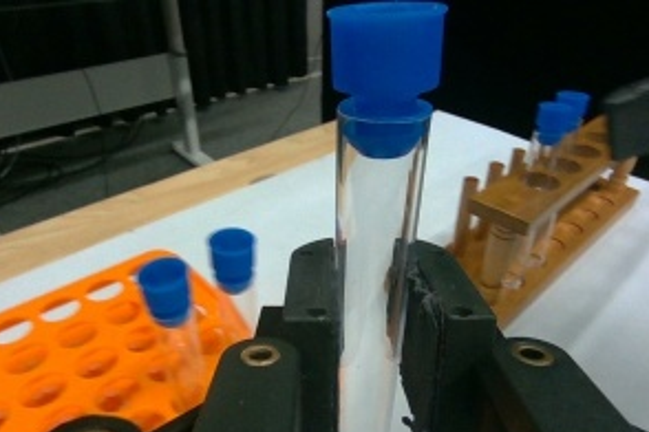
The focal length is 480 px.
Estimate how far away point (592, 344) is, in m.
0.285
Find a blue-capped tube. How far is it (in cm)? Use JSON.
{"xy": [385, 34], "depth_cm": 5.5}
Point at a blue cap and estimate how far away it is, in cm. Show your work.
Location: (232, 239)
Edges: (231, 228), (231, 292)
Span in pixels = 292 - 228 = 64 px
Actual span ≈ 2.2 cm
Depth = focal length · actual span / span in pixels = 480 · 2.2 / 64 = 16.5 cm
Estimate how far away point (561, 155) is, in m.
0.275
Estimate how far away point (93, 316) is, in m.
0.230
